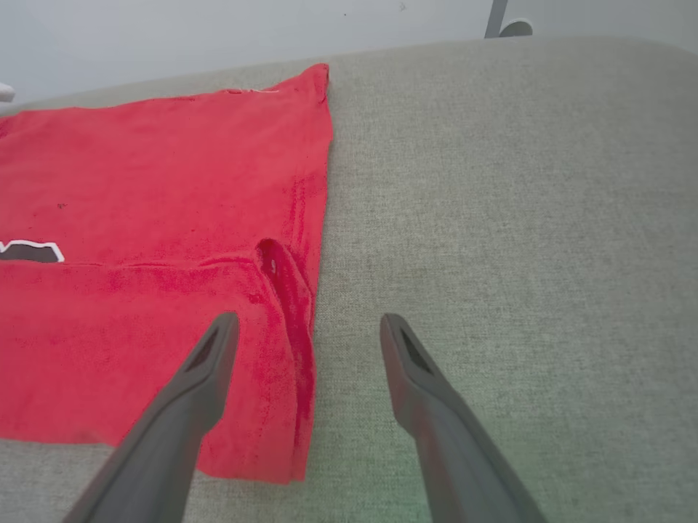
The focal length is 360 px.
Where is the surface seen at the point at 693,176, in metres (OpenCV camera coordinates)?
(0.188, -0.047, 0.213)

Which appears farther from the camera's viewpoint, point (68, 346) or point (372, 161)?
point (372, 161)

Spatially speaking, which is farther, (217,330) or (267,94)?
(267,94)

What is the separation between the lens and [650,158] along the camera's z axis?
220 mm

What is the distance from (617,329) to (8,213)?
0.337m

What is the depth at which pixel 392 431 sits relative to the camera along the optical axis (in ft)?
0.476

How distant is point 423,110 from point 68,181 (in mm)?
237

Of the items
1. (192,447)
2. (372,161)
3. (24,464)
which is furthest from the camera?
(372,161)

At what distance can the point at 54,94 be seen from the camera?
17.42 inches

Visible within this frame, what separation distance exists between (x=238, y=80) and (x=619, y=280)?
27.7cm

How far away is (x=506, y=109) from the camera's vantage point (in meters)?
0.241

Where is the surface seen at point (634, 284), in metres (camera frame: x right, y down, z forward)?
(0.129, 0.011, 0.177)

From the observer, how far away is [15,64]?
402mm

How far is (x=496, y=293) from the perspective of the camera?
6.80 inches

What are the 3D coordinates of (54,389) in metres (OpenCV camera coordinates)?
(-0.136, 0.060, 0.149)

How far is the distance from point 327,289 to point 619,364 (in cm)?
12.5

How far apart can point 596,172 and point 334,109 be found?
158mm

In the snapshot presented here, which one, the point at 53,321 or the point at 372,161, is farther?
the point at 372,161

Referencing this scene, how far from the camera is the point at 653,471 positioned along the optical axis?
0.460 feet

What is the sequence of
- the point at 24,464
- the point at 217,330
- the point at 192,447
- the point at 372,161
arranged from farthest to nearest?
the point at 372,161 → the point at 24,464 → the point at 217,330 → the point at 192,447

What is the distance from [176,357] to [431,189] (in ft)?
0.509

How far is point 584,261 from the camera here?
183 millimetres

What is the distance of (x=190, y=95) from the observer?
255mm
